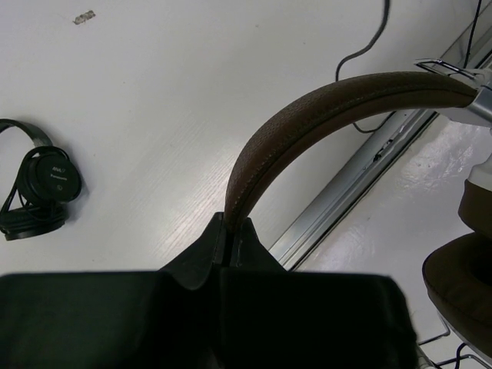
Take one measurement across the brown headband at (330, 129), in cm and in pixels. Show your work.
Physical span ≈ 9.1 cm
Opposite edges: (227, 185), (433, 74)
Span in pixels = sqrt((433 - 227)^2 + (185 - 74)^2) = 234 px
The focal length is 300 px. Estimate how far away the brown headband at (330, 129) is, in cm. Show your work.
Distance = focal length * physical span / span in pixels = 300 * 9.1 / 234 = 11.7 cm
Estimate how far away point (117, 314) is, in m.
0.031
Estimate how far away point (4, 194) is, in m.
0.426
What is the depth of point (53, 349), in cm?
2.9
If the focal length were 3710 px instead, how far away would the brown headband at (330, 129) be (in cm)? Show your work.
Distance = focal length * physical span / span in pixels = 3710 * 9.1 / 234 = 144.3 cm
